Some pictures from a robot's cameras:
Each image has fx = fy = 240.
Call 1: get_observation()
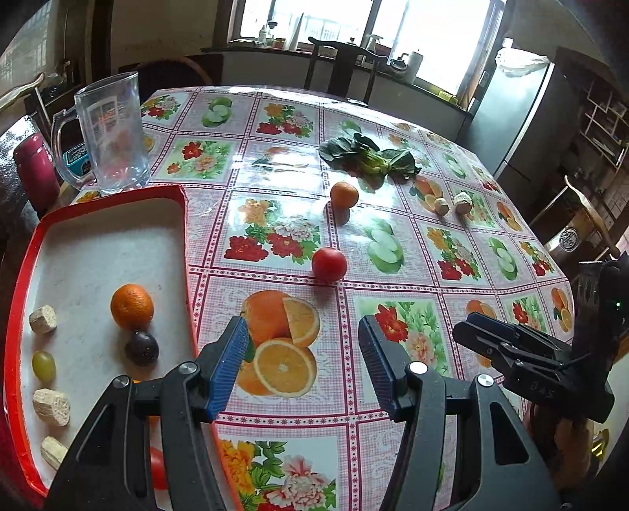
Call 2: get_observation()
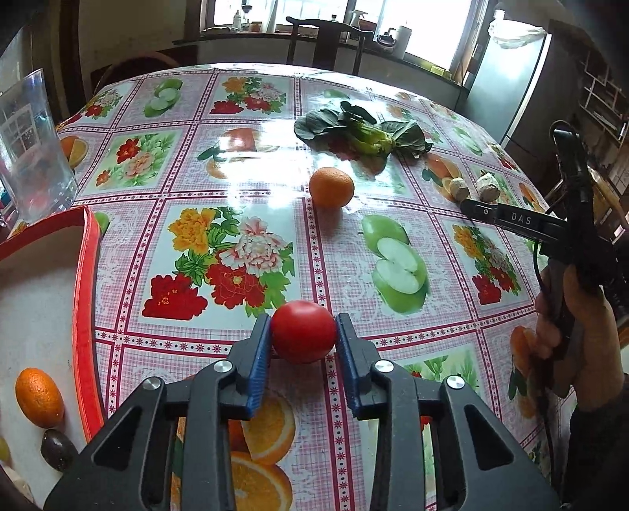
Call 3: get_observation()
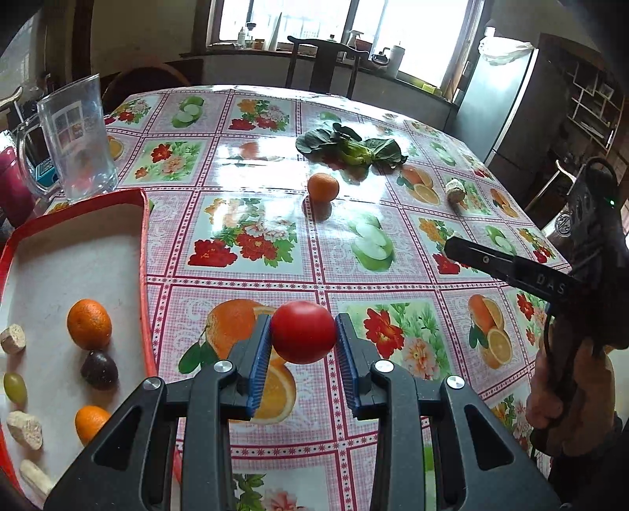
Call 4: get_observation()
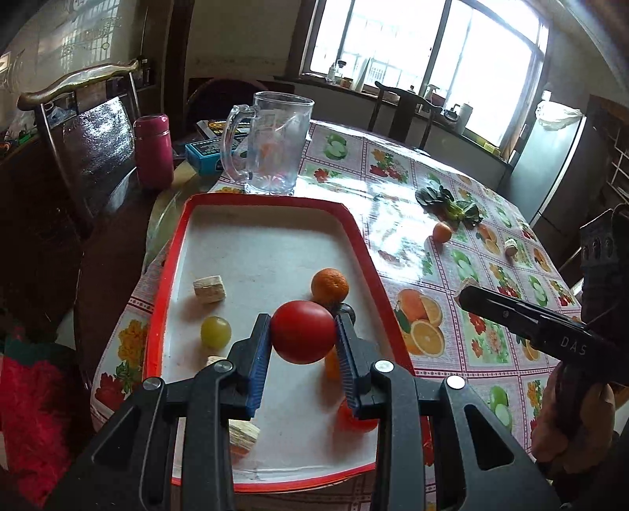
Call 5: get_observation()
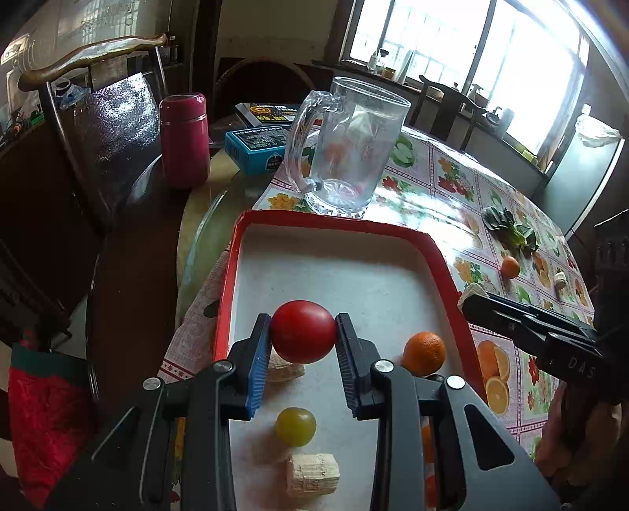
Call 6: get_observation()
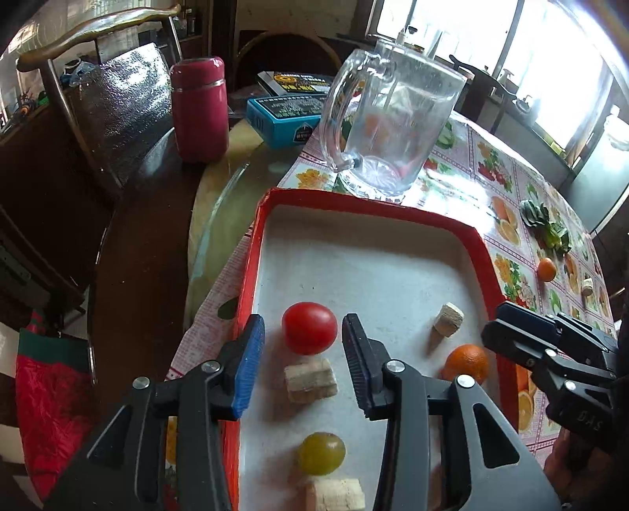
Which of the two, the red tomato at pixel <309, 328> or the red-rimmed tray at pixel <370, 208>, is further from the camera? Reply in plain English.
the red-rimmed tray

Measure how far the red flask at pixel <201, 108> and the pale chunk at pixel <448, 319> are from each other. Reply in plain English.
That's roughly 314mm.

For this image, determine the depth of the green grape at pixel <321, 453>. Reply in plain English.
The camera is 95mm from the green grape at pixel <321, 453>.

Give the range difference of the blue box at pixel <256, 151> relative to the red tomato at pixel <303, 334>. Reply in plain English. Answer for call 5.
180mm more distance.

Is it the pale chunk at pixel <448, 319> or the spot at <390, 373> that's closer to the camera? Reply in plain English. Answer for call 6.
The spot at <390, 373> is closer.

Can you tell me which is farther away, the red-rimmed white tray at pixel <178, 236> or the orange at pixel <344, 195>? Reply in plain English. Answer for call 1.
The orange is the more distant one.

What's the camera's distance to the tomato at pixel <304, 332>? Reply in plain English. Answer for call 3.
I'd say 104mm.

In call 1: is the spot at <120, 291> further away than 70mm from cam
Yes.

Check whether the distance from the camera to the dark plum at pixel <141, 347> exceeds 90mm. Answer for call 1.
Yes.

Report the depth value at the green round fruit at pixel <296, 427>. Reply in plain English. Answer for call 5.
It's 119mm away.

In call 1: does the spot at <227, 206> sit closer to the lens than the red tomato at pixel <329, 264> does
No.

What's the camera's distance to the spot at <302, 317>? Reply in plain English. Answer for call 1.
Close to 199mm.

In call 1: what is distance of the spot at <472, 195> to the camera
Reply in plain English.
It's about 398mm away.

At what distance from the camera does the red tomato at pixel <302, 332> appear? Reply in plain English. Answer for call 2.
It's roughly 103mm from the lens.

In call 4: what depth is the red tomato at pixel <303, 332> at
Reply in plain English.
About 103mm.

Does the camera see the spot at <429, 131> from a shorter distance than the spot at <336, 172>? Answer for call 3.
No.

